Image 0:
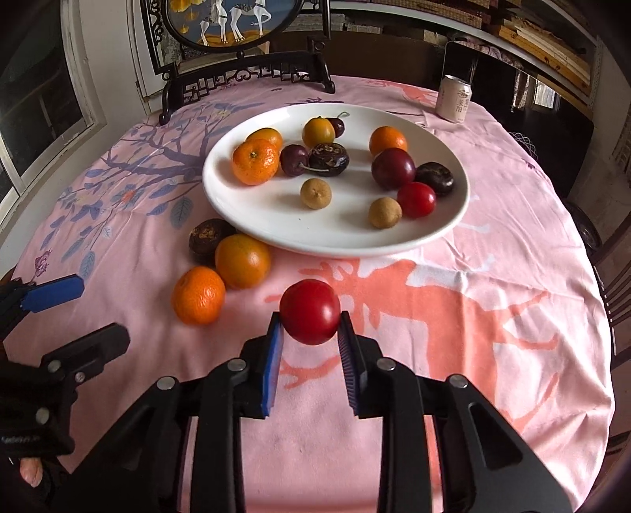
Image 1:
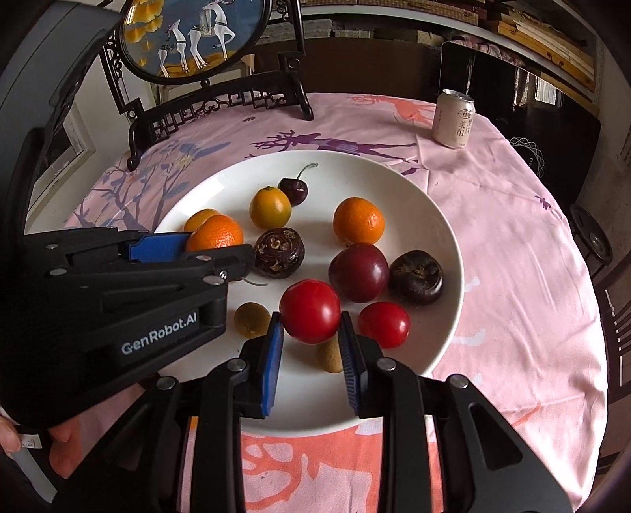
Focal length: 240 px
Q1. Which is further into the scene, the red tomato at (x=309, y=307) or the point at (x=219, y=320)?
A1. The red tomato at (x=309, y=307).

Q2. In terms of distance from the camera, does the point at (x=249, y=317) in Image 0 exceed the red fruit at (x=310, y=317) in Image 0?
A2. Yes.

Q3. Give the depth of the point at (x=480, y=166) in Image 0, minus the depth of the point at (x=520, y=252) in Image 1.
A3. 7.4 centimetres.

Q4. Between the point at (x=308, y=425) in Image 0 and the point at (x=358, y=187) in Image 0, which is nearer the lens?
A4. The point at (x=308, y=425) in Image 0.

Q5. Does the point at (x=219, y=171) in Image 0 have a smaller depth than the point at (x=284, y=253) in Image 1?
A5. No.

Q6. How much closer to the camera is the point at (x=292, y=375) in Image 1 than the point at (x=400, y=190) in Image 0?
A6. 4.6 centimetres.

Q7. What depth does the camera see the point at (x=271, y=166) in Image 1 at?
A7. 24.4 centimetres.

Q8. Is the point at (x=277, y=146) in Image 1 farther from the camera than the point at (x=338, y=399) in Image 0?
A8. Yes.

